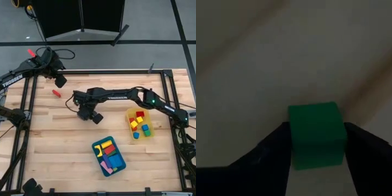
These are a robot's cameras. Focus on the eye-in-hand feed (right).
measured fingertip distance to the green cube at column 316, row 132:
1.5 cm
